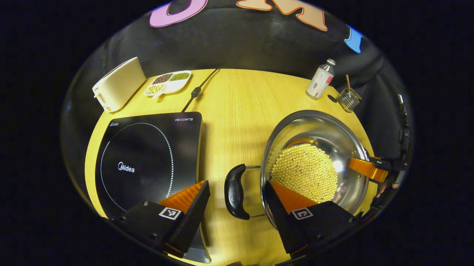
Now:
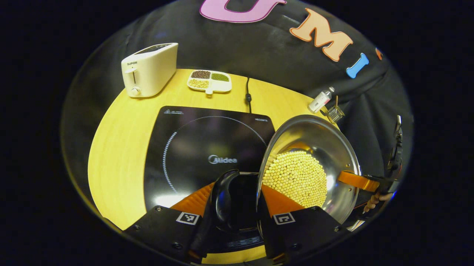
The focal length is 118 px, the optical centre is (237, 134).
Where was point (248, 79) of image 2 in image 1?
[217, 70]
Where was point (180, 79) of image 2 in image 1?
[146, 87]
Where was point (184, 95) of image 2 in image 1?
[141, 104]
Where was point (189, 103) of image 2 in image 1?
[140, 111]
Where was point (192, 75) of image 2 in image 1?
[154, 81]
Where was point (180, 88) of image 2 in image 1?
[141, 97]
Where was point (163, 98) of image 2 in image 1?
[126, 110]
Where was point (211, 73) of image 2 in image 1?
[173, 74]
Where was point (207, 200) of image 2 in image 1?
on the gripper
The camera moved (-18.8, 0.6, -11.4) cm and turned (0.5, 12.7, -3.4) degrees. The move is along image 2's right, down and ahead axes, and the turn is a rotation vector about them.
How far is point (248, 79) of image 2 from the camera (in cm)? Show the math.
Same point in image 1: (217, 70)
Lens distortion: too large to triangulate
Estimated depth ≈ 47.1 cm
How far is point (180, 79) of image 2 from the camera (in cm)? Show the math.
Same point in image 1: (146, 87)
Lens distortion: too large to triangulate
Estimated depth ≈ 34.4 cm
